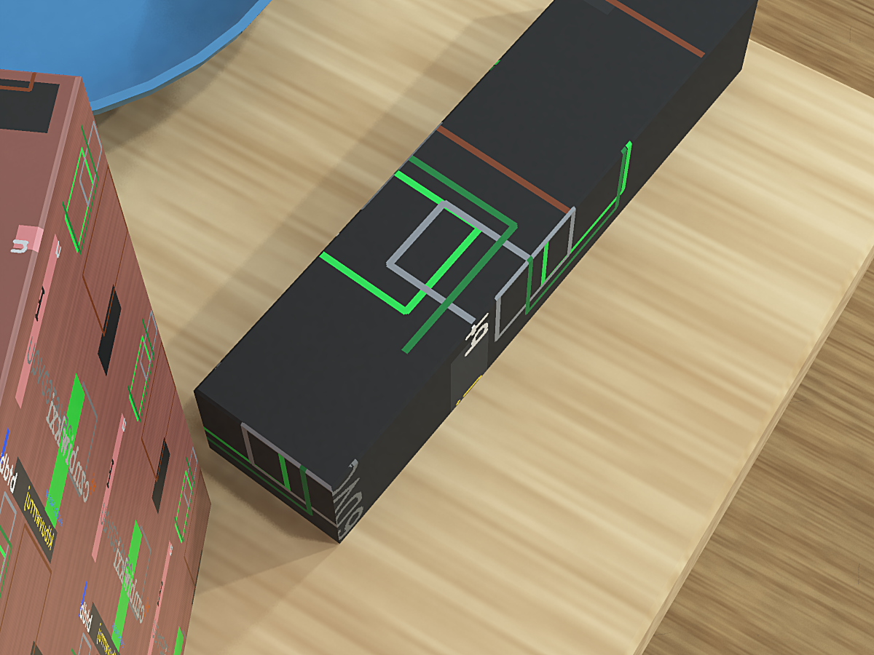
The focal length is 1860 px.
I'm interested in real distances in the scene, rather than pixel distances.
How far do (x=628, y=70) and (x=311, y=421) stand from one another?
137mm

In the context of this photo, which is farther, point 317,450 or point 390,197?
point 390,197

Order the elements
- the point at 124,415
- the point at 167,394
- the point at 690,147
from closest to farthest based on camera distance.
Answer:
the point at 124,415
the point at 167,394
the point at 690,147

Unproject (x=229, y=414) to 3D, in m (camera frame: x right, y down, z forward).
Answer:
(-0.052, 0.022, 0.471)

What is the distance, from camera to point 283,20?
1.883 feet

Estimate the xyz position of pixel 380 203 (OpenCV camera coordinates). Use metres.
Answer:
(-0.015, -0.033, 0.499)

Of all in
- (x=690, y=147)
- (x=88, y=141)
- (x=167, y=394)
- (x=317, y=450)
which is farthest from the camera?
(x=690, y=147)

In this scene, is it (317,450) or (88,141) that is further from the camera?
(317,450)

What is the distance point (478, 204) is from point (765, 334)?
9.2 cm

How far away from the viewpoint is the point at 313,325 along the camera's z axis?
482 millimetres

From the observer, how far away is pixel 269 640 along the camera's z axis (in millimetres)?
482

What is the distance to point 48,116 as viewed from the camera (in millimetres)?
319

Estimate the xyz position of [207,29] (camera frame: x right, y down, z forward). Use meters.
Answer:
(-0.068, -0.089, 0.552)

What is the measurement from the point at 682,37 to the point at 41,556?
0.882 ft

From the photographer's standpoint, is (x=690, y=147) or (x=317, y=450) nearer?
(x=317, y=450)

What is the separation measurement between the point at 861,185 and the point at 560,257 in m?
0.098

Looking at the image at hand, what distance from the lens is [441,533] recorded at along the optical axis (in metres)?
0.495

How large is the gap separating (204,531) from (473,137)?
0.129m

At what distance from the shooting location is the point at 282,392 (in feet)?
1.553

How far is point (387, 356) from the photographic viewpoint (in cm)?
47.8

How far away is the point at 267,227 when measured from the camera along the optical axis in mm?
540

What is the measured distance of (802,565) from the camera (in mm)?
1468

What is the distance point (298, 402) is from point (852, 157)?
189 mm
